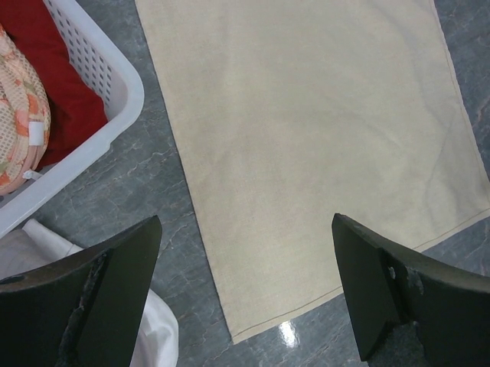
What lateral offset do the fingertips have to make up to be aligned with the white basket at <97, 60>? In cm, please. 14 centimetres left
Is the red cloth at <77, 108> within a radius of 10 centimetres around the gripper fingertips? no
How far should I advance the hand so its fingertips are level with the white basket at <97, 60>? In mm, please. about 184 millimetres
